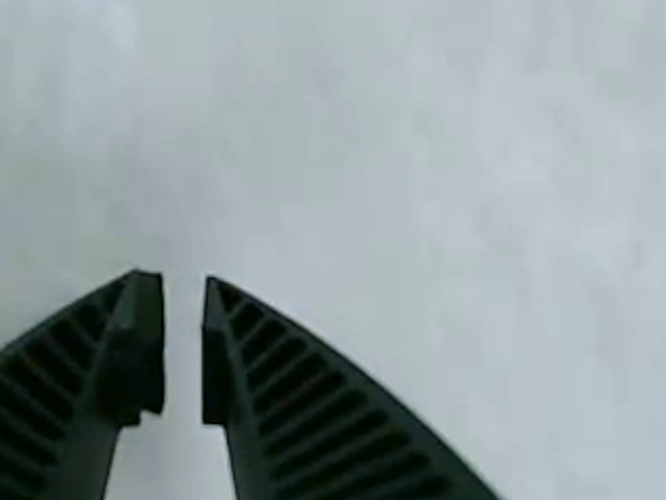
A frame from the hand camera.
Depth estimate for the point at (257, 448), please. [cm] 9.7 centimetres
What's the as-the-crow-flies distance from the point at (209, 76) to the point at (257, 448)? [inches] 2.3 inches
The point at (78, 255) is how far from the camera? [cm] 13.7 centimetres
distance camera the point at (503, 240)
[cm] 13.6 centimetres
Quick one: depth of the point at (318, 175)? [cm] 13.6 centimetres
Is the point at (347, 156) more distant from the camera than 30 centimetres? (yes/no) no
